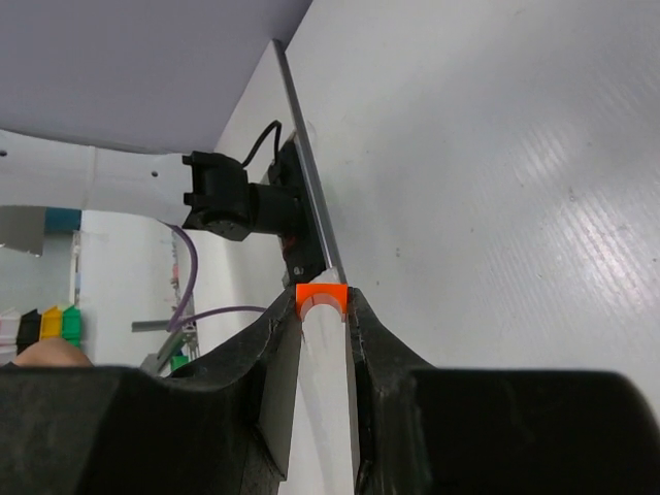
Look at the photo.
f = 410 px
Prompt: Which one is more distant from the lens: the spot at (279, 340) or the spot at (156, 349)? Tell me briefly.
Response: The spot at (156, 349) is deeper.

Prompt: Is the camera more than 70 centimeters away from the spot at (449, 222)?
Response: no

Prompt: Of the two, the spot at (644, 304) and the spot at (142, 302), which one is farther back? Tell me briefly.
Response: It's the spot at (142, 302).

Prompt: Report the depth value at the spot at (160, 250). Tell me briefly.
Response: 242.3 centimeters or so.

